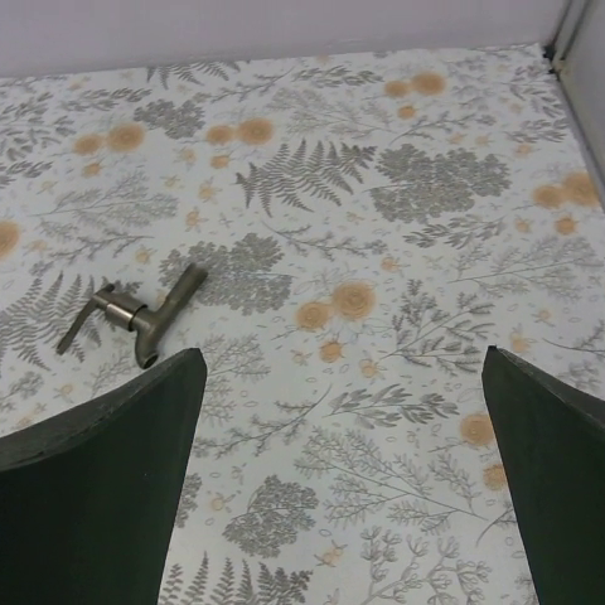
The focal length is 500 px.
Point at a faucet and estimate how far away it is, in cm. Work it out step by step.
Position in the image: (126, 311)
Opposite edges: (97, 291), (165, 332)
Span in pixels = sqrt((165 - 97)^2 + (332 - 291)^2) = 79 px
Actual span: about 7.2 cm
Depth = focal length * actual span / span in pixels = 500 * 7.2 / 79 = 45.6 cm
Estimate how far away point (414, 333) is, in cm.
45.4
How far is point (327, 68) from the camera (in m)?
0.60
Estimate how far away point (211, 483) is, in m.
0.40
